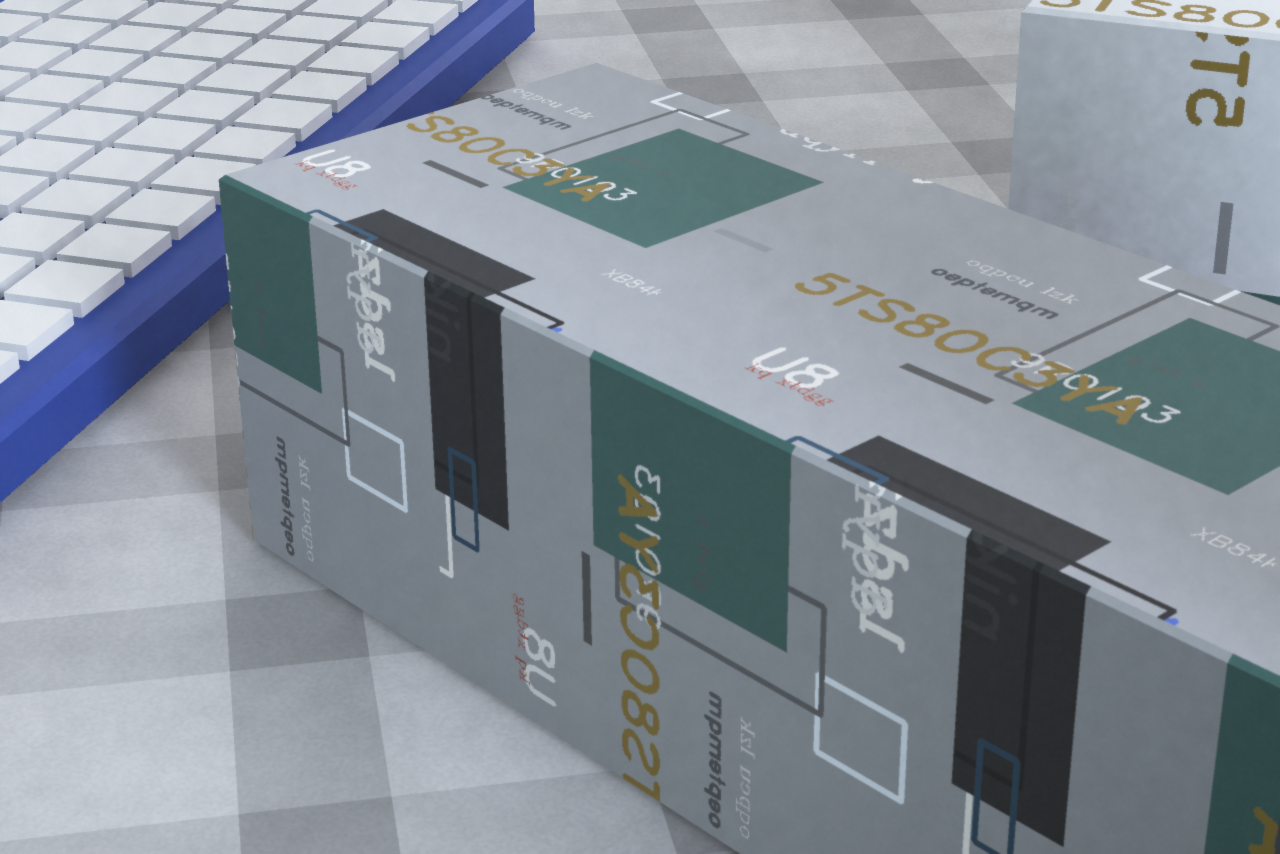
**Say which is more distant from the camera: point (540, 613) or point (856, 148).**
Point (856, 148)

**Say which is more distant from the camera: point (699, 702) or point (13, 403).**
Point (13, 403)

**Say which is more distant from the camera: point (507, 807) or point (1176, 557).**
Point (507, 807)

